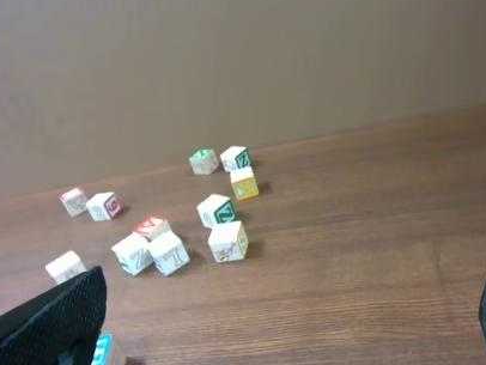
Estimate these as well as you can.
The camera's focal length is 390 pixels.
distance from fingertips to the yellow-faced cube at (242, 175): 42.3 cm
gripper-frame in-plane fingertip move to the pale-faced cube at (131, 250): left by 17.2 cm, then down by 19.6 cm
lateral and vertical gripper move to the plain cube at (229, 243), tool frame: left by 6.5 cm, then down by 17.6 cm
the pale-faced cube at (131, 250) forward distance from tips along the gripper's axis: 25.3 cm
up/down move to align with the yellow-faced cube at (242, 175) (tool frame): down by 17.3 cm
